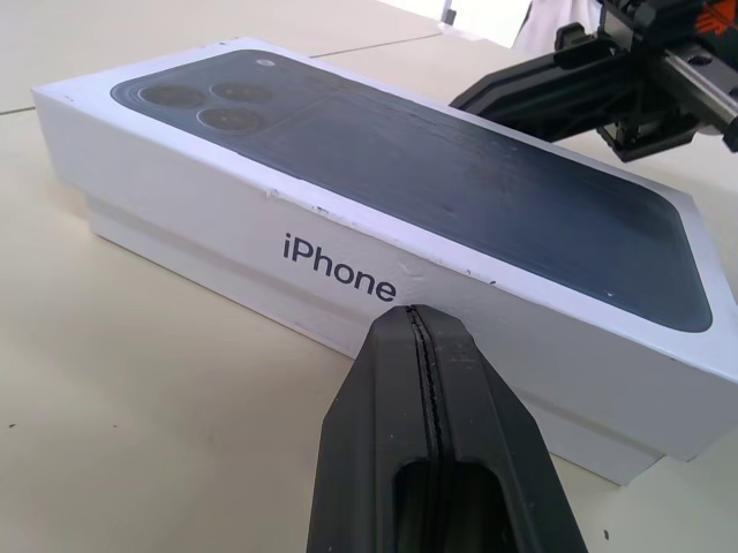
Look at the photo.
Query: Estimate, in the real 3D scene, the distance from the spot at pixel [456, 530] to the spot at pixel [206, 372]. [millimeters] Tell me briefly.
Result: 82 mm
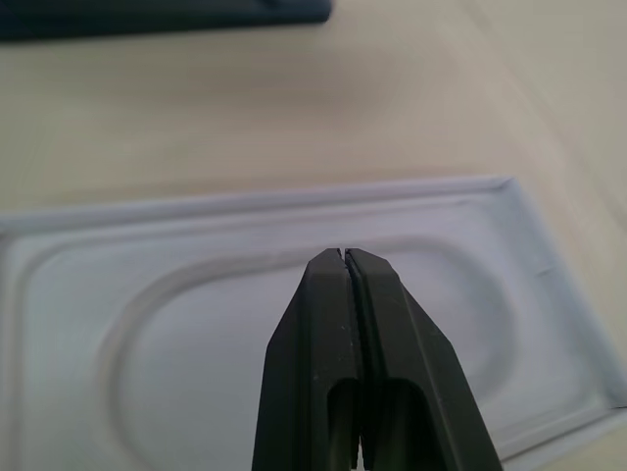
Query: Estimate, in the real 3D scene, the distance from the spot at pixel [168, 330] to the spot at pixel [53, 345]. [millimeters] Tell me briefly.
Result: 29 mm
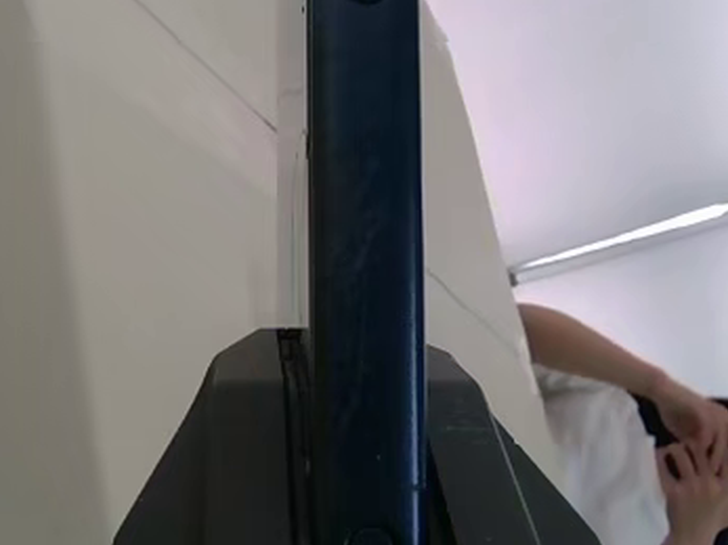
Query: Estimate, in the real 3D scene, the distance from the spot at pixel [311, 437] to the spot at pixel [63, 363]. [millimeters] Tell me briefly.
Result: 143 mm
